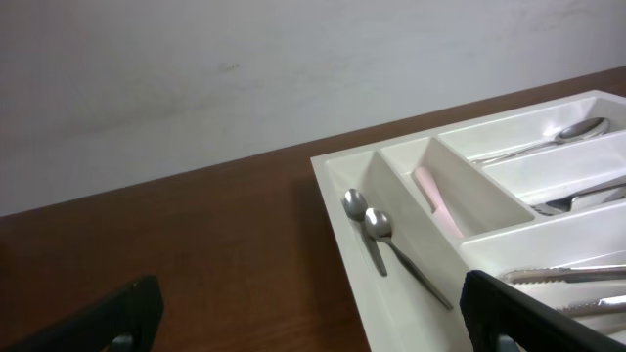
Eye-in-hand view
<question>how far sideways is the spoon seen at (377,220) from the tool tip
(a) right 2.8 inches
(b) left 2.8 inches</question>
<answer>(a)</answer>
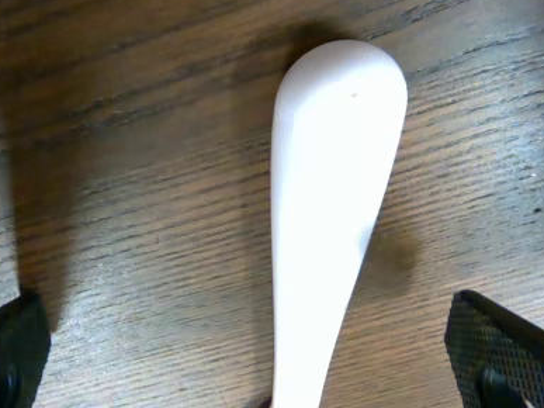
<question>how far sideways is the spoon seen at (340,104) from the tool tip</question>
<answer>right 0.6 inches</answer>
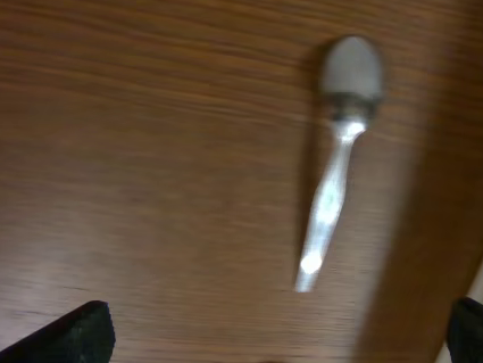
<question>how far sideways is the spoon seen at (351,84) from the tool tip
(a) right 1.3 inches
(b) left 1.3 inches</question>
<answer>(a)</answer>
